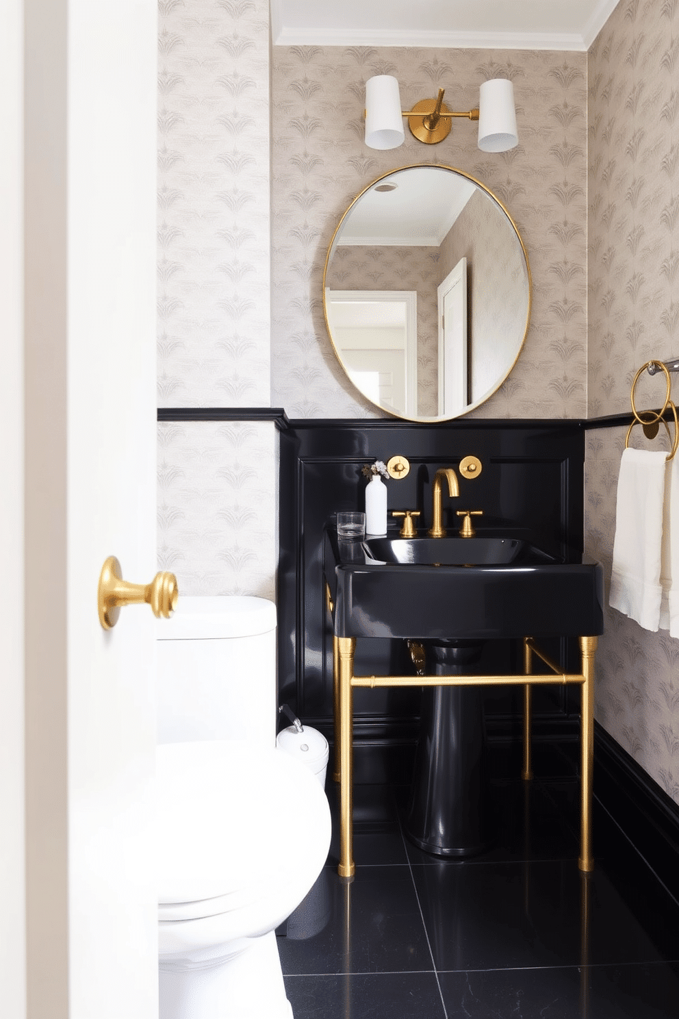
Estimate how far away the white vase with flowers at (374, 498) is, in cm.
205.5
